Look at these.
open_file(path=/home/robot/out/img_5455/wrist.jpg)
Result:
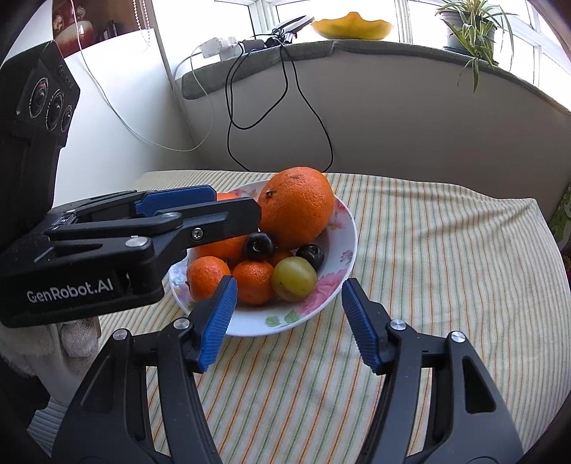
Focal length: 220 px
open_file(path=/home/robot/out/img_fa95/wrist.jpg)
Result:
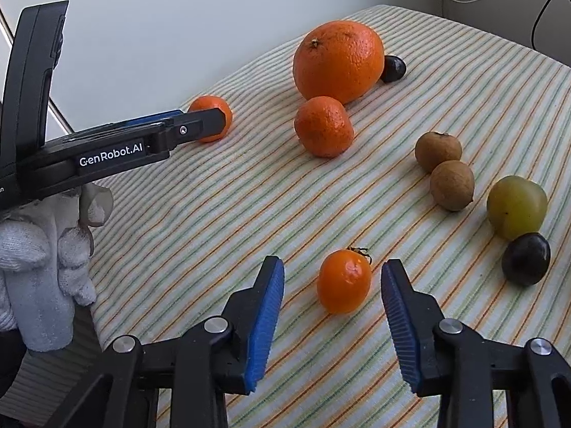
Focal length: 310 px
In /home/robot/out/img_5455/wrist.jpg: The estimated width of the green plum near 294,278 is 3.1 cm.
